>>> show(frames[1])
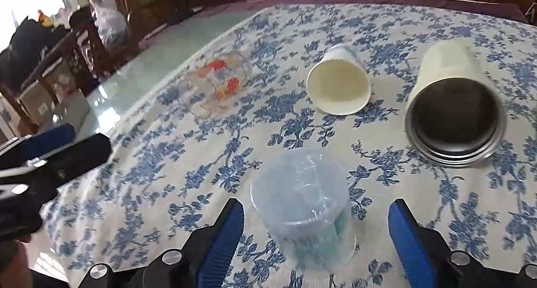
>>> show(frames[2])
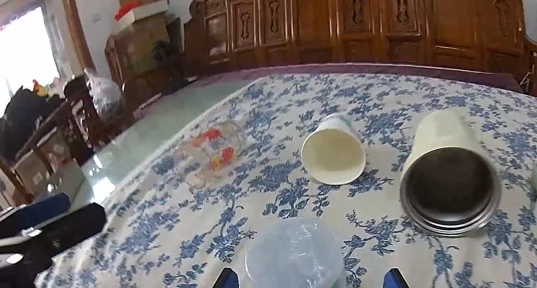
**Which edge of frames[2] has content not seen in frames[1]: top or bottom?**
top

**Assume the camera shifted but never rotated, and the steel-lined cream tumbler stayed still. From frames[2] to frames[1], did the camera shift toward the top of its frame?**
no

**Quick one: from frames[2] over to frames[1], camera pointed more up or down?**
down

